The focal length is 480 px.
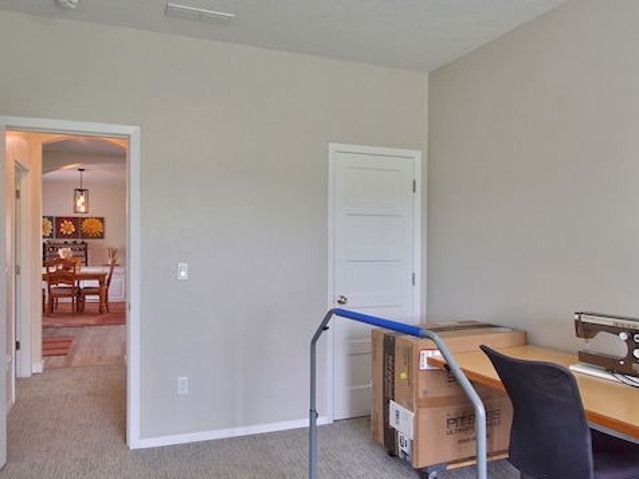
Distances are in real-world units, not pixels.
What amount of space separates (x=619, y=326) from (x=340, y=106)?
2315 mm

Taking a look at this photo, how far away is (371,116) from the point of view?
3784 millimetres

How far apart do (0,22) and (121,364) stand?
3606 mm

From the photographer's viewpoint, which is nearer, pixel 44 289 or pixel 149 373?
pixel 149 373

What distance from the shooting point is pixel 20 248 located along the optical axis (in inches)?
171

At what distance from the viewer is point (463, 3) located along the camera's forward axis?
9.31 feet

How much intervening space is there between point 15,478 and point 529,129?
372cm

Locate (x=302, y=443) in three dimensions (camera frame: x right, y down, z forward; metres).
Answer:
(-0.12, 1.39, 3.22)

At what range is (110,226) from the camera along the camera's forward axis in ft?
34.7

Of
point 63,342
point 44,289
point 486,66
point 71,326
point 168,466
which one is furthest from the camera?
point 44,289

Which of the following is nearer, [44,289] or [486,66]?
[486,66]

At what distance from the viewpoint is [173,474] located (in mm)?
2725

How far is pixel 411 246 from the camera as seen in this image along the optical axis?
13.0 feet

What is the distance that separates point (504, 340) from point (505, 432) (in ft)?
1.91

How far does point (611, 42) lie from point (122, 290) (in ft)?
32.0

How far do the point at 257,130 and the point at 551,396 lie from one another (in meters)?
2.44

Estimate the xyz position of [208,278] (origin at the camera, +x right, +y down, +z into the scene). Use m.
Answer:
(-0.78, 0.27, 3.25)

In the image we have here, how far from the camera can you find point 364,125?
376cm

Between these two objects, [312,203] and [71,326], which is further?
[71,326]

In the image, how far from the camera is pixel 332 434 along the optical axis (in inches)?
134

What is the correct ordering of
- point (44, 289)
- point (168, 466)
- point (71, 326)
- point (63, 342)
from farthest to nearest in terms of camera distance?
point (44, 289) > point (71, 326) > point (63, 342) > point (168, 466)

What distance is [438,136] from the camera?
390cm

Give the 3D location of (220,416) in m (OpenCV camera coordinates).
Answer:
(-0.70, 1.25, 3.28)
